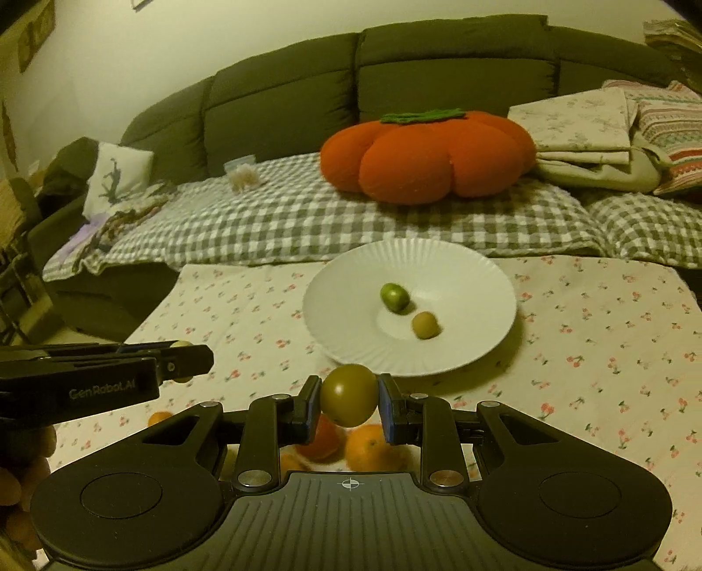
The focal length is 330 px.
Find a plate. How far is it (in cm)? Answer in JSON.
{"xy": [351, 343], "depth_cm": 29.6}
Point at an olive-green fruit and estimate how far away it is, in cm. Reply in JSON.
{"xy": [349, 400], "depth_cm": 12.7}
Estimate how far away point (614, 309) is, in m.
0.283
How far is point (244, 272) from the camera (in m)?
0.497
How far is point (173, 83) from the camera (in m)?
1.061
